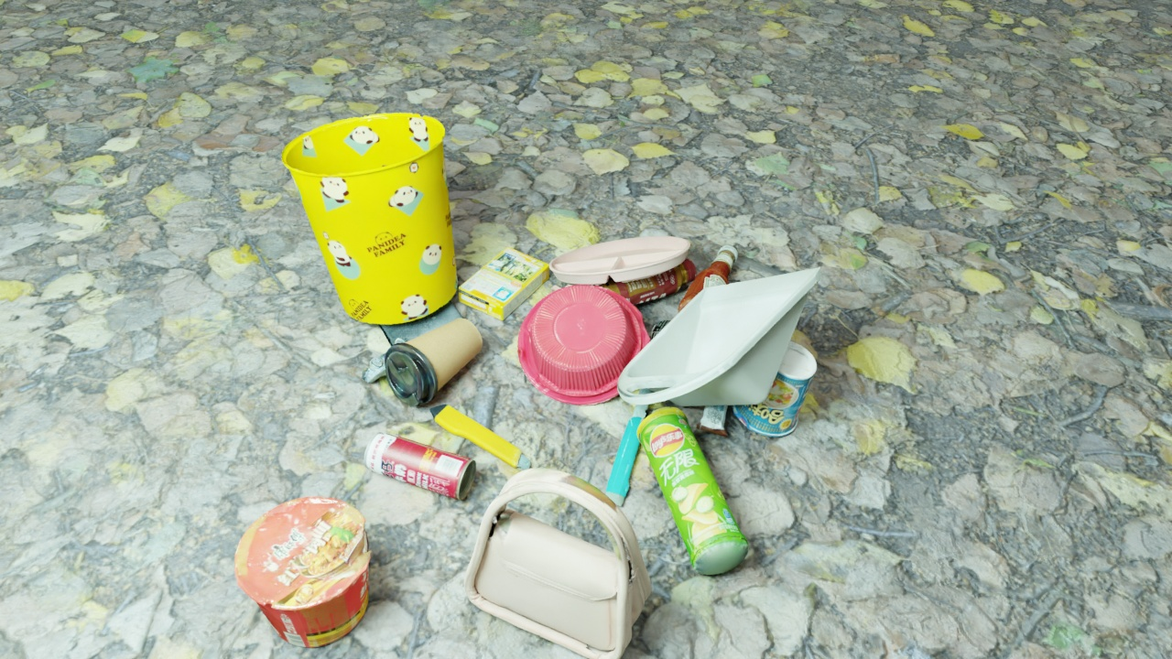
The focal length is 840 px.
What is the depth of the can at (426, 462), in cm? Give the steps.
Edge pixels: (366, 448), (472, 482)
Physical span across the line of sight ≈ 14.1 cm
Span in pixels = √((472 − 366)² + (482 − 448)²) = 111 px
Depth = focal length × physical span ÷ span in pixels = 840 × 14.1 ÷ 111 = 106.7 cm
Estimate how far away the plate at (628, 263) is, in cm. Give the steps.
Edge pixels: (550, 270), (690, 247)
Physical span across the line of sight ≈ 22.8 cm
Span in pixels = √((690 − 550)² + (270 − 247)²) = 142 px
Depth = focal length × physical span ÷ span in pixels = 840 × 22.8 ÷ 142 = 134.9 cm
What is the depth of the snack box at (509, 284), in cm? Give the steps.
Edge pixels: (475, 309), (532, 256)
Physical span across the line of sight ≈ 12.7 cm
Span in pixels = √((532 − 475)² + (309 − 256)²) = 78 px
Depth = focal length × physical span ÷ span in pixels = 840 × 12.7 ÷ 78 = 136.8 cm
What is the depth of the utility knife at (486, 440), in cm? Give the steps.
Edge pixels: (430, 407), (530, 466)
Physical span across the line of sight ≈ 15.6 cm
Span in pixels = √((530 − 430)² + (466 − 407)²) = 116 px
Depth = focal length × physical span ÷ span in pixels = 840 × 15.6 ÷ 116 = 113.0 cm
